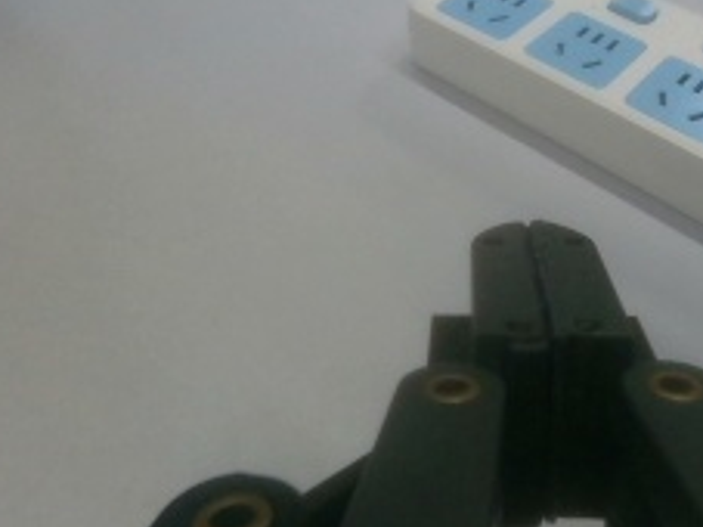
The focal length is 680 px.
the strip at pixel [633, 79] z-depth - 22.0cm
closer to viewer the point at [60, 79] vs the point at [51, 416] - The point at [51, 416]
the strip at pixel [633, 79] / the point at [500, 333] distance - 17.6cm
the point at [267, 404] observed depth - 20.1cm
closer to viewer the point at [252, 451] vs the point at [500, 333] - The point at [500, 333]
